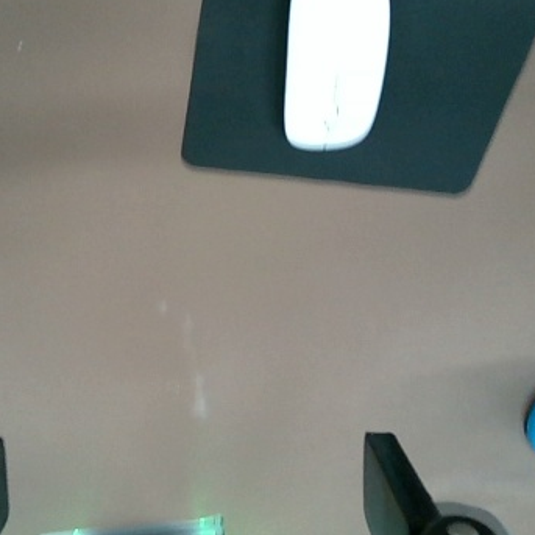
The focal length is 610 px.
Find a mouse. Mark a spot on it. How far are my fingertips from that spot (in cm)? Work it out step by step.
Where the fingertips would meet: pixel (188, 445), depth: about 16.4 cm
Mouse: pixel (340, 0), depth: about 33.1 cm
Ahead = object depth - fingertip depth = 33.1 - 16.4 = 16.7 cm
Right of the fingertips: about 7.3 cm
Down from the fingertips: about -18.1 cm
Total distance = sqrt(ahead^2 + right^2 + down^2) = sqrt(16.7^2 + 7.3^2 + (-18.1)^2) = 25.7 cm
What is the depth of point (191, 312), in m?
0.472
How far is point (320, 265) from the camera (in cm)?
45.8
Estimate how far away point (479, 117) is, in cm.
40.0
